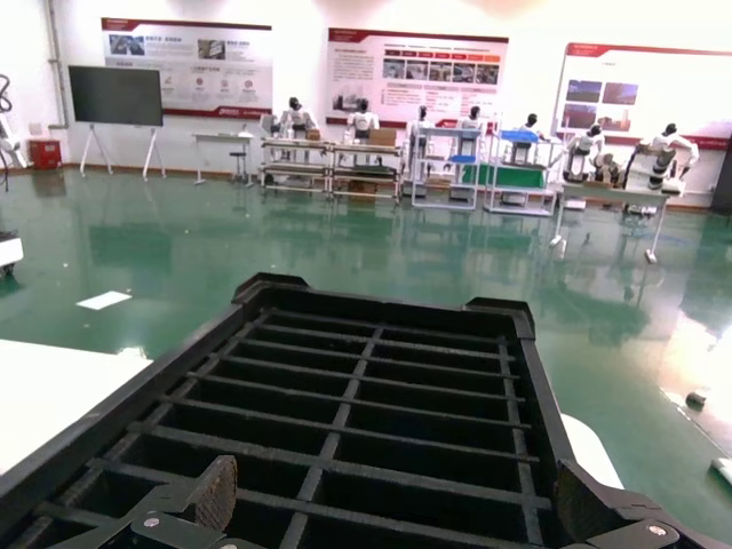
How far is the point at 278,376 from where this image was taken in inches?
17.25

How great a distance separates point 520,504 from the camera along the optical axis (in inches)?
10.61

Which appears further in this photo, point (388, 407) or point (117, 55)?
point (117, 55)

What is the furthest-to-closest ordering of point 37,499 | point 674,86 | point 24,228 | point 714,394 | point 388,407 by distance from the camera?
point 674,86 > point 24,228 > point 714,394 > point 388,407 > point 37,499

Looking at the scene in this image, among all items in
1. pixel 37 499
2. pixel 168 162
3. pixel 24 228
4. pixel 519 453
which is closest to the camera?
pixel 37 499

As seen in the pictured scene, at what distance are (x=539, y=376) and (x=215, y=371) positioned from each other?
299mm

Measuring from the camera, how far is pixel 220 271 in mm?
3322

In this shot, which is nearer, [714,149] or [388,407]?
[388,407]

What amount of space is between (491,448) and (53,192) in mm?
6750

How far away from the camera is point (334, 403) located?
38.4cm

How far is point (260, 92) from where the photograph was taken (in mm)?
6476

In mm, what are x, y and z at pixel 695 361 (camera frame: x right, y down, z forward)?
(1836, 475, 2483)

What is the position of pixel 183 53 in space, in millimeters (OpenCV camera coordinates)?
(-2690, -3263, 6462)

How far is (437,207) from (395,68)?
2.02 m

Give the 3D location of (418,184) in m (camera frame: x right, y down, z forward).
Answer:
(0.682, -1.273, 6.173)

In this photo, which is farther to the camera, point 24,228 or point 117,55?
point 117,55

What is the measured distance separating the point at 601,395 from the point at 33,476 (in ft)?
7.56

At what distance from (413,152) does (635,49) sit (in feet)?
10.21

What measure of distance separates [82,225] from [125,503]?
484.8 centimetres

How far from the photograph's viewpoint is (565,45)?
19.045ft

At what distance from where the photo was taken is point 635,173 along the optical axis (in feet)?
14.45

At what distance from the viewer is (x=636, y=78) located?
18.882 ft

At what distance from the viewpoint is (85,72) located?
20.709 feet
